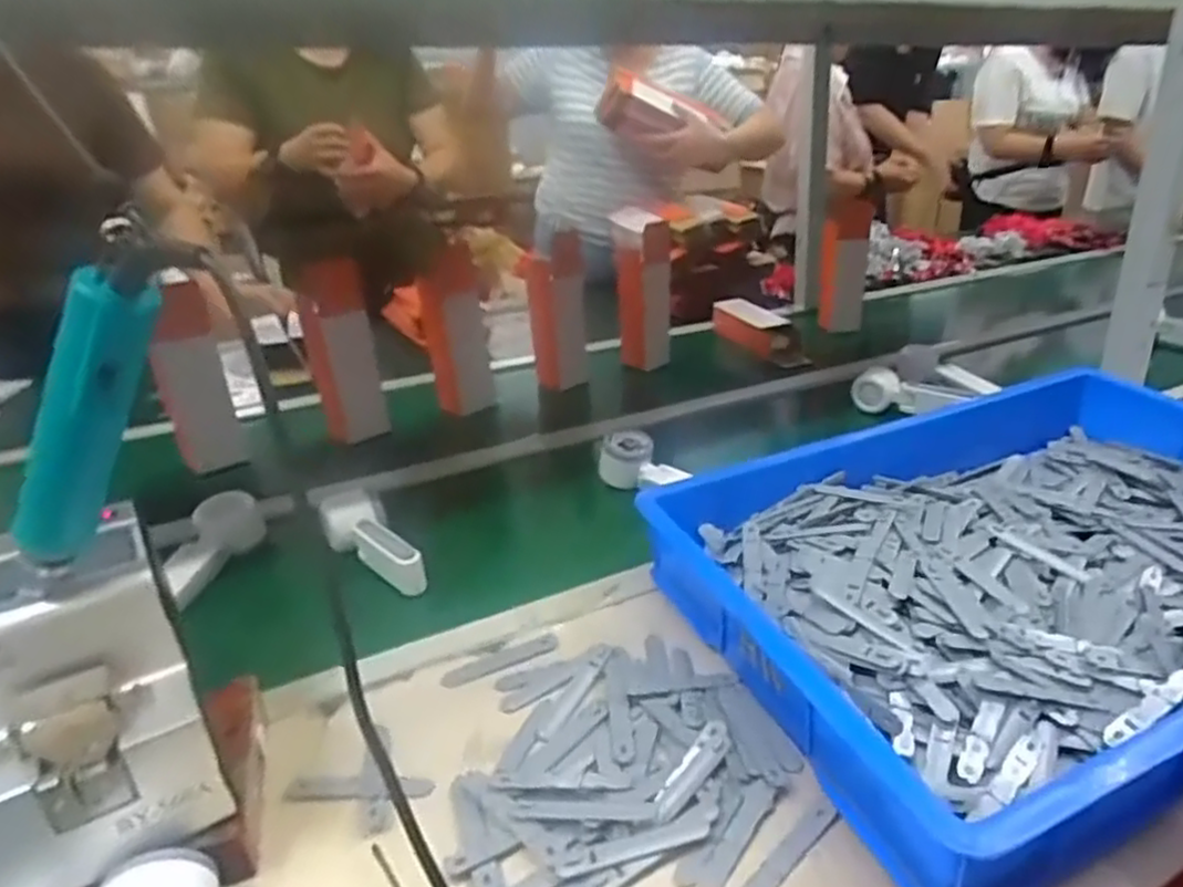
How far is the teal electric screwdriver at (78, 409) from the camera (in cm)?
35.3
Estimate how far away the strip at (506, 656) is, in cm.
63.4
